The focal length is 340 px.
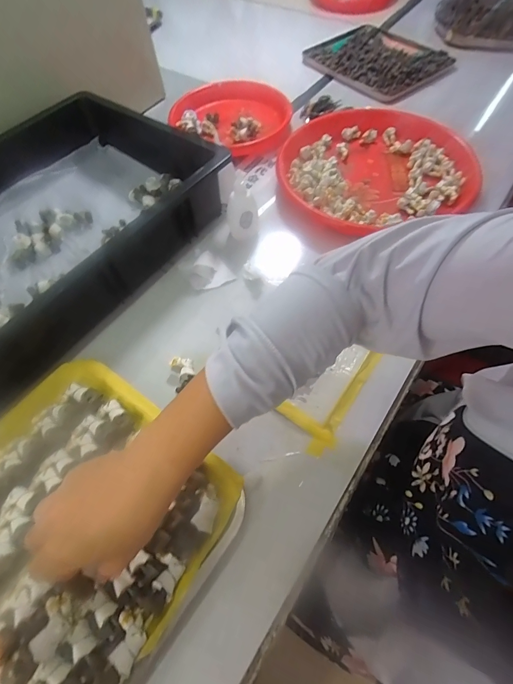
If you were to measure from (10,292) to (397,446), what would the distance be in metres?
0.548

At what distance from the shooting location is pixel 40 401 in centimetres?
36.9

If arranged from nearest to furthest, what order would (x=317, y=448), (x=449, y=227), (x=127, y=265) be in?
(x=449, y=227)
(x=317, y=448)
(x=127, y=265)

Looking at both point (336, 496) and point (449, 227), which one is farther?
point (336, 496)

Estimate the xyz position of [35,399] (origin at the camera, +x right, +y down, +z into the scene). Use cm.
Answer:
(-23.8, 6.2, 37.1)

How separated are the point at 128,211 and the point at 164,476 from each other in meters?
0.426

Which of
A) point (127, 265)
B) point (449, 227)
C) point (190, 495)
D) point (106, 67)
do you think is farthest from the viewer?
point (106, 67)

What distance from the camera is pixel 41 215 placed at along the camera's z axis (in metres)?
0.515

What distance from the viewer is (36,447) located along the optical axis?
34.5cm

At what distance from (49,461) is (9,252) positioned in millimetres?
312

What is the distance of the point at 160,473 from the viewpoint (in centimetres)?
22.7

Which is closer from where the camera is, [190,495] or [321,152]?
[190,495]

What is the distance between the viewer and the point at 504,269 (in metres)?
0.196

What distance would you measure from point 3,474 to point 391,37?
107.9cm

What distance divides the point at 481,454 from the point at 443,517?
64 millimetres

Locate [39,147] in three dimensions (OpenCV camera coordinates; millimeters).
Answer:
(-352, -315, 557)

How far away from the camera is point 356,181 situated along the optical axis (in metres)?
0.555

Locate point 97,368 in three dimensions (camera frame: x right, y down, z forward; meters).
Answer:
(-0.177, 0.030, 0.383)

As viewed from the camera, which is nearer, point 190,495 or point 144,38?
point 190,495

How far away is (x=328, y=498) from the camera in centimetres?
33.9

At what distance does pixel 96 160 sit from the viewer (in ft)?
1.916

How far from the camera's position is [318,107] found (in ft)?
2.151

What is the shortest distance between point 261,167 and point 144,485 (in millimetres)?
534
